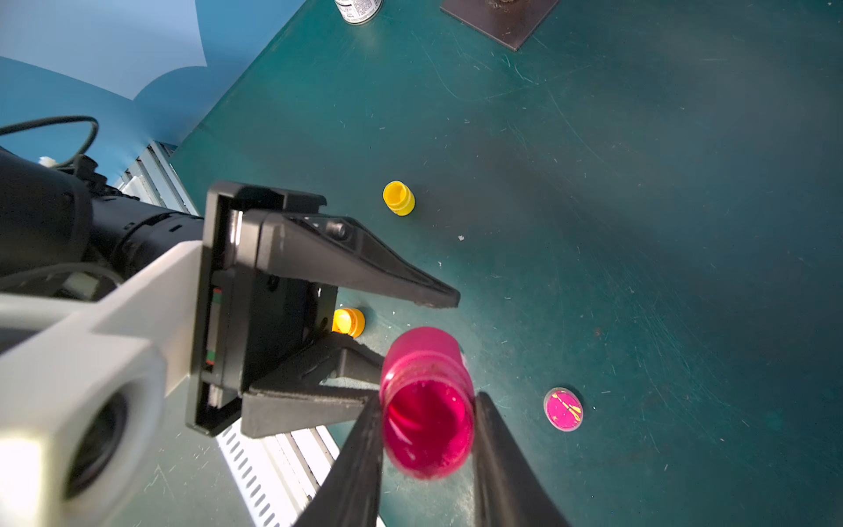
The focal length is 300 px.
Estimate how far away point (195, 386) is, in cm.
12.3
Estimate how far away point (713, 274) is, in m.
0.285
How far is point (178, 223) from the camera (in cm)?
14.9
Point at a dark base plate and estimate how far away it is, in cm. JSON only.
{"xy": [507, 20], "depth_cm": 40.4}
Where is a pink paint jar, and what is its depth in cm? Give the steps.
Pixel: (426, 379)
Edge pixels: (381, 403), (473, 403)
Apparent size = 473 - 381 = 92 px
Actual size ≈ 2.7 cm
Distance from the camera = focal length × actual size / apparent size = 300 × 2.7 / 92 = 8.8 cm
